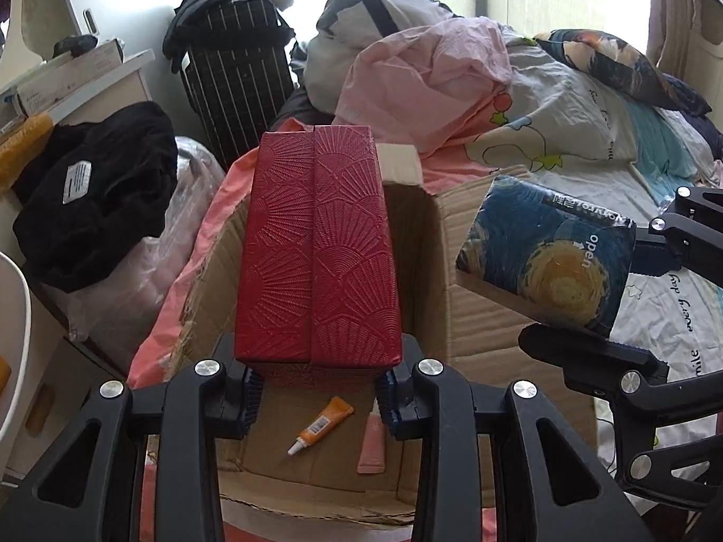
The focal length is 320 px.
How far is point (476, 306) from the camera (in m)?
0.167
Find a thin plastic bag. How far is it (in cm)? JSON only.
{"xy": [114, 312], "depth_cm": 31.5}
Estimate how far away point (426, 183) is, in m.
0.503
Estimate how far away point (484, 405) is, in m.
0.063
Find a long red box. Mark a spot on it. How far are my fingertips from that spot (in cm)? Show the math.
Where the fingertips would meet: at (315, 309), depth ≈ 13.1 cm
Long red box: at (318, 302), depth ≈ 6.1 cm
Ahead = object depth − fingertip depth = 6.1 − 13.1 = -7.0 cm
Right of the fingertips ≈ 0.1 cm
Down from the fingertips ≈ -2.0 cm
Total distance = √(ahead² + right² + down²) = √((-7.0)² + 0.1² + (-2.0)²) = 7.3 cm
